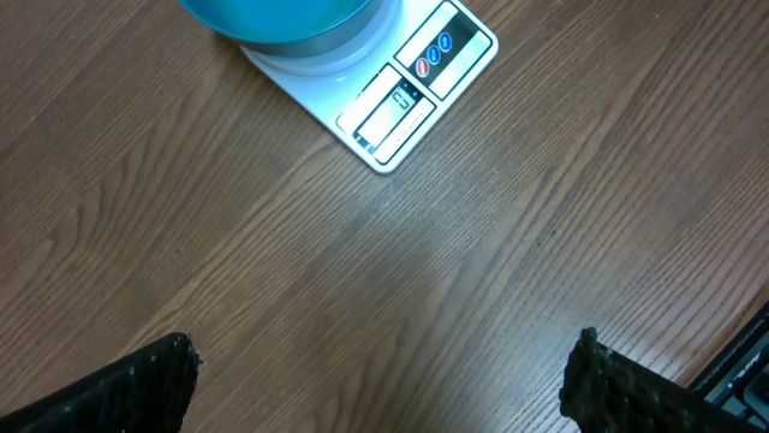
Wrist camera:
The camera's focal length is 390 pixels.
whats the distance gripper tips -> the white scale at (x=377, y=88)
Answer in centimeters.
26.9 cm
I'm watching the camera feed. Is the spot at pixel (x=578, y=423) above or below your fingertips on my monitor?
below
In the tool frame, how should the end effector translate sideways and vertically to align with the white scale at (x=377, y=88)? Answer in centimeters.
left: 0.6 cm, then up: 2.6 cm
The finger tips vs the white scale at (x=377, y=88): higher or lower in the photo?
lower
